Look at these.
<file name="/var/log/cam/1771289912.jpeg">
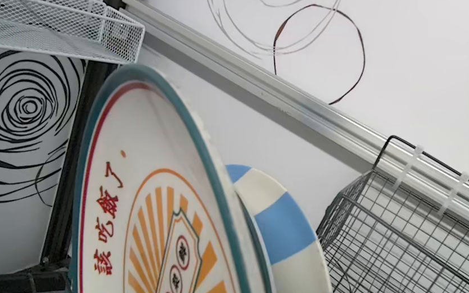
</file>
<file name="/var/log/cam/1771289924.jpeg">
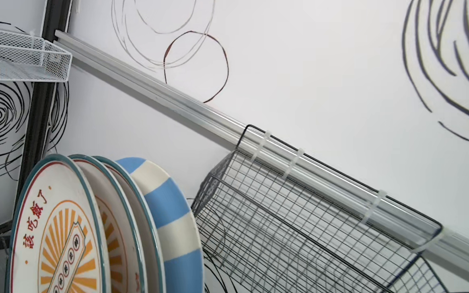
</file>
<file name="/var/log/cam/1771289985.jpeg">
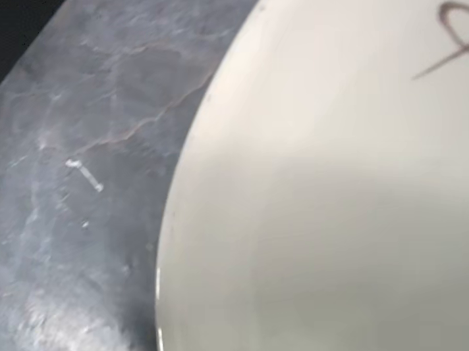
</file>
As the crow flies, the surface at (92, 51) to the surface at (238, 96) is 0.057 m.
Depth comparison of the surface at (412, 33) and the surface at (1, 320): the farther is the surface at (1, 320).
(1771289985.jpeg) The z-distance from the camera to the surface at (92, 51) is 0.131 m.
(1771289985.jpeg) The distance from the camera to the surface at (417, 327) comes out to 0.107 m.
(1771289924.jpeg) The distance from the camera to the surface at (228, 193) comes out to 0.453 m.
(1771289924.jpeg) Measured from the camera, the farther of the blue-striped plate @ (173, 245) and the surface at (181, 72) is the surface at (181, 72).
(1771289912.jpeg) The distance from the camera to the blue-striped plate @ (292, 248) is 0.215 m.
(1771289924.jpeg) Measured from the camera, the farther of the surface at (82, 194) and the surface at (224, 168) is the surface at (224, 168).
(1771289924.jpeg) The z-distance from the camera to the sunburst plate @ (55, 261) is 0.210 m.
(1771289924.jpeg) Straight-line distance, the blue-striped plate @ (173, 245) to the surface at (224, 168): 0.235 m.
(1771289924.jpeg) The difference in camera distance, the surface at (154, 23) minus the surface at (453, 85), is 0.068 m.
